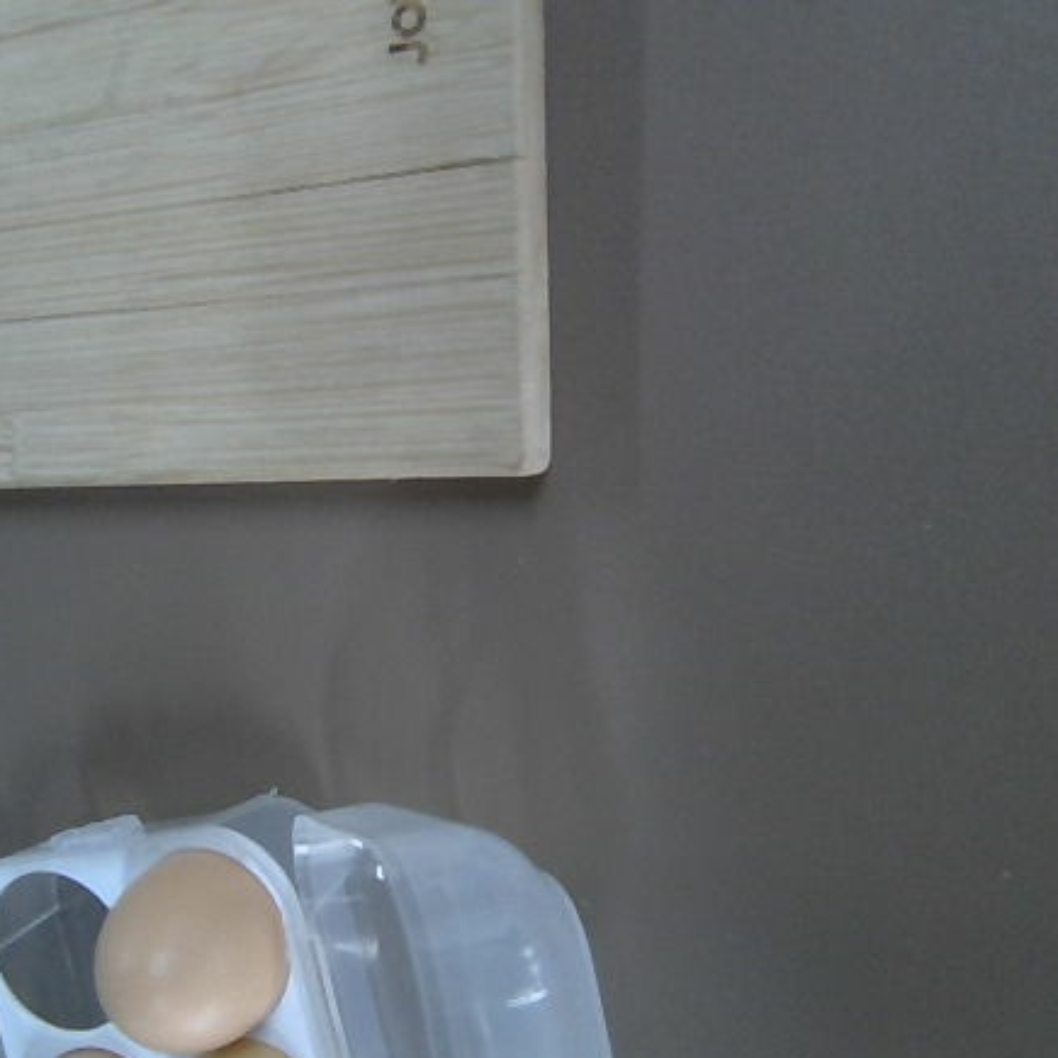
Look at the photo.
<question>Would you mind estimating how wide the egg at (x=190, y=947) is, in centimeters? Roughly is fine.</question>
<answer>4</answer>
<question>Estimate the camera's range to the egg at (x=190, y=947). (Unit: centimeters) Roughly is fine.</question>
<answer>24</answer>
